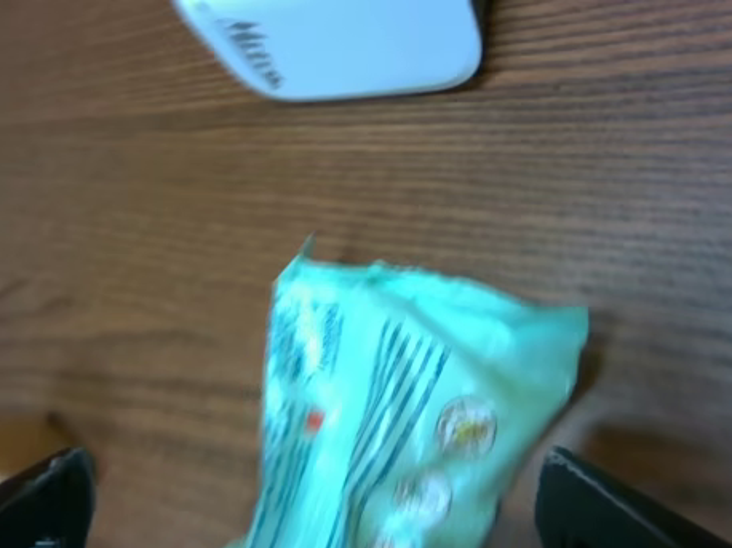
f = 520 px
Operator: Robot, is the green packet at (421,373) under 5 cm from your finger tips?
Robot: Yes.
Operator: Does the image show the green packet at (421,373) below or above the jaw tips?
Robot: Above.
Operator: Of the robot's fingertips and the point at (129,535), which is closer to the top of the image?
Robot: The robot's fingertips.
